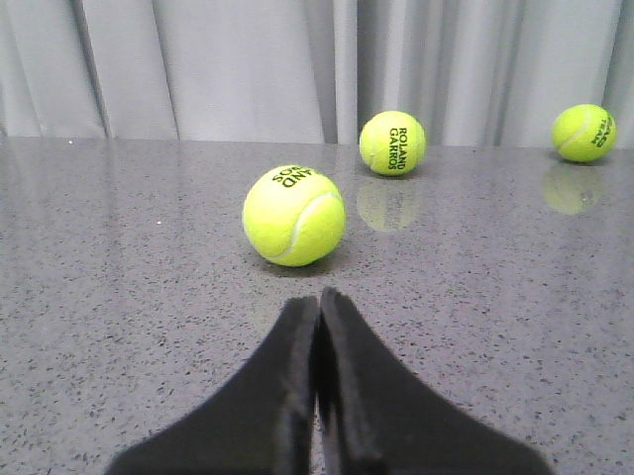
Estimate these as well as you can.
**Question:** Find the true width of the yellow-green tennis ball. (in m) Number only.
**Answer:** 0.068

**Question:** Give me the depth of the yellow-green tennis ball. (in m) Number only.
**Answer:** 0.299

